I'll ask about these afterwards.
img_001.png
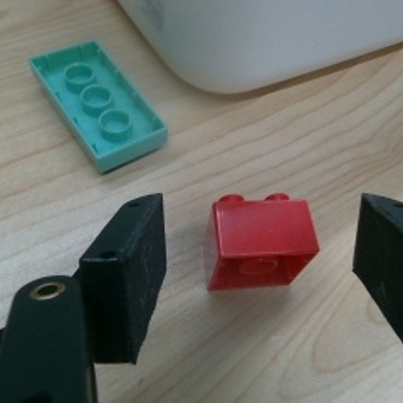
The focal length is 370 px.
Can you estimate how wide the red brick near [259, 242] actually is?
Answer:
3.1 centimeters
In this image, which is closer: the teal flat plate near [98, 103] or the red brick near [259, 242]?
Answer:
the red brick
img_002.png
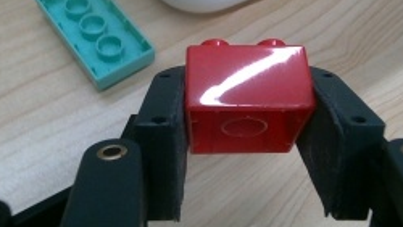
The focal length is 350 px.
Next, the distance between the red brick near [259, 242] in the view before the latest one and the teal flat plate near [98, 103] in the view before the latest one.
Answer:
9.9 centimeters
